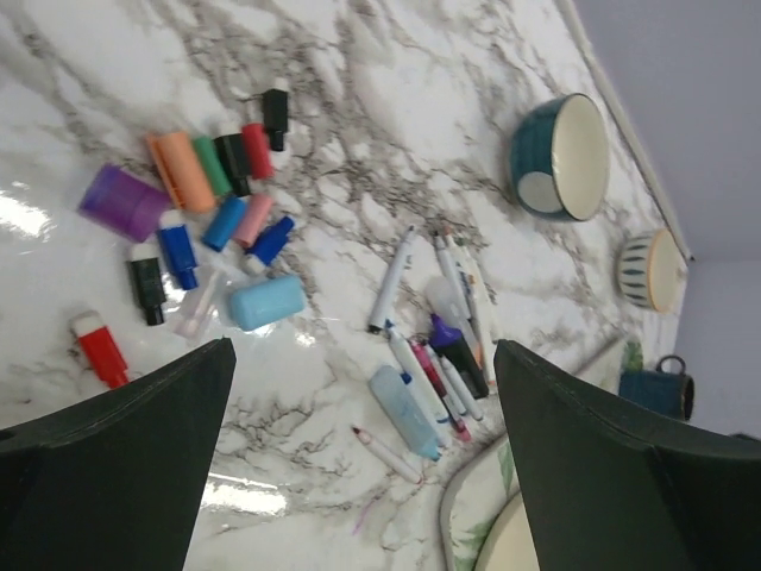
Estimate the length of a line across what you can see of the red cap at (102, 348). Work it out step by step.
Actual size: about 1.3 cm
Edges: (87, 357), (114, 343)
Size in the image = sqrt((114 - 87)^2 + (357 - 343)^2) = 30 px
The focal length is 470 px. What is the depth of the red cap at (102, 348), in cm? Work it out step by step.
Distance = focal length * actual size / size in the image = 470 * 1.3 / 30 = 20.4 cm
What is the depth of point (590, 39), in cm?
56.6
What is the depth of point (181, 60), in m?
0.240
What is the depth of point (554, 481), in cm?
9.9
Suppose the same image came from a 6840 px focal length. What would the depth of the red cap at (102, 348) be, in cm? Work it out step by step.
Distance = focal length * actual size / size in the image = 6840 * 1.3 / 30 = 296.4 cm
